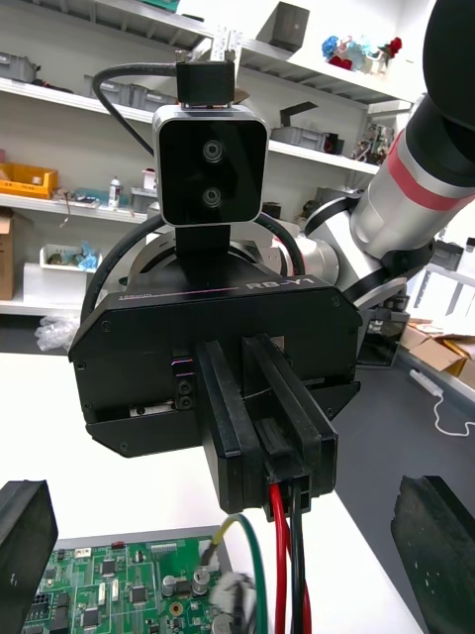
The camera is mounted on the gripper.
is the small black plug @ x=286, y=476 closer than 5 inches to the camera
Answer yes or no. Yes
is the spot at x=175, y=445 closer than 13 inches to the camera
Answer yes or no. Yes
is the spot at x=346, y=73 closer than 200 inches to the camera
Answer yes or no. Yes
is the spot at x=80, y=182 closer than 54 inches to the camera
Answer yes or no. No
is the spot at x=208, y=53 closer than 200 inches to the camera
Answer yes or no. Yes
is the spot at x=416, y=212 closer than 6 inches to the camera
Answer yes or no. No
